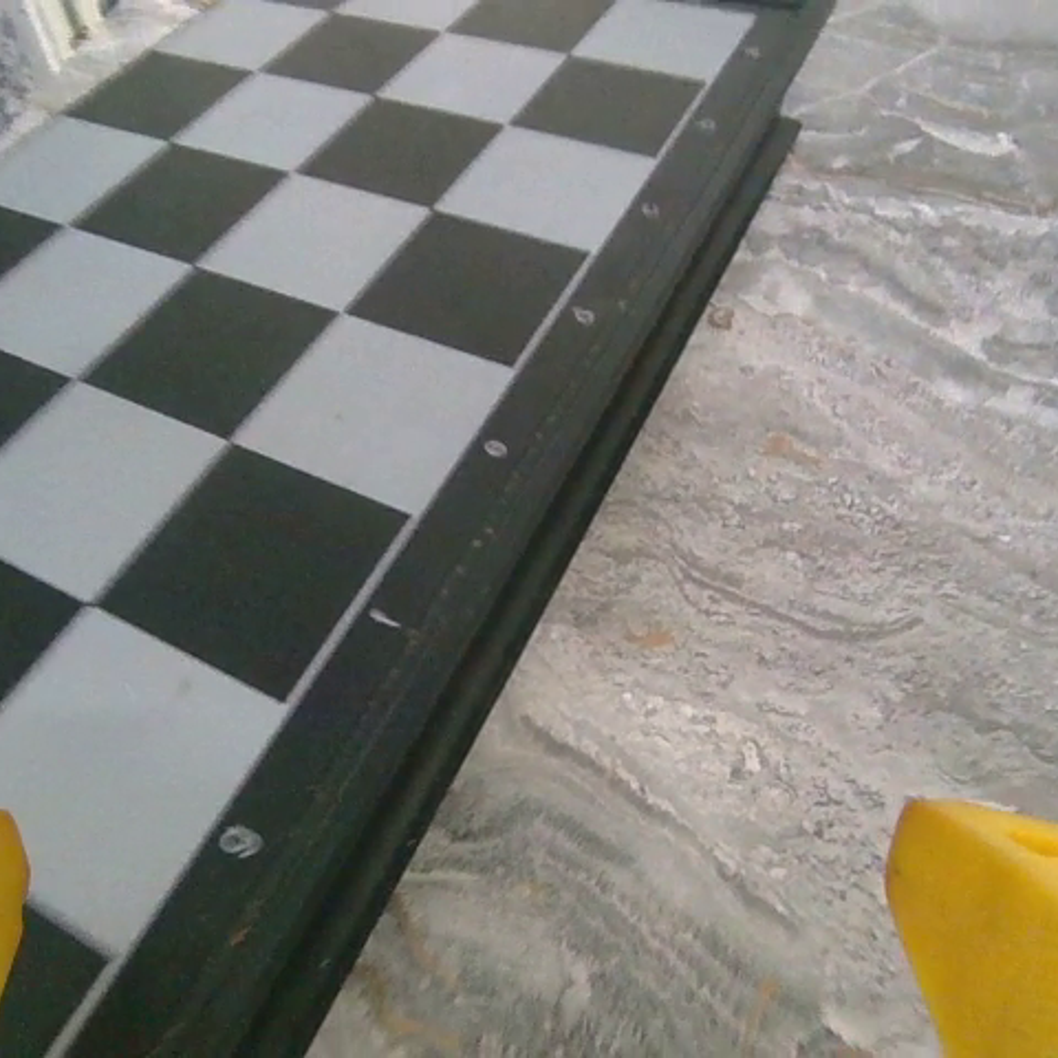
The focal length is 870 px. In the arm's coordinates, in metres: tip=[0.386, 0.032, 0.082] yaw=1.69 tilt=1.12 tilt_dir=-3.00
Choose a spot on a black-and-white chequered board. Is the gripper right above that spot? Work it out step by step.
Black-and-white chequered board: at (120, 397)
Spot straight below the gripper: (470, 982)
Error right in the picture ≈ -0.067 m
Error up in the picture ≈ 0.097 m
Picture right, in the arm's axes = (cos(yaw), sin(yaw)) = (cos(1.69), sin(1.69)) = (-0.119, 0.993)
Picture up, in the arm's axes = (-sin(yaw), cos(yaw)) = (-0.993, -0.119)
Move = error right × picture right + error up × picture up = -0.067 × (-0.119, 0.993) + 0.097 × (-0.993, -0.119) = (-0.088, -0.078) m
New position = tip + move = (0.386, 0.032) + (-0.088, -0.078) = (0.298, -0.046) m
Distance to move = √((-0.088)² + (-0.078)²) = 0.118 m
Lined up (within 0.02 m)? 0.118 ≥ 0.02, so no
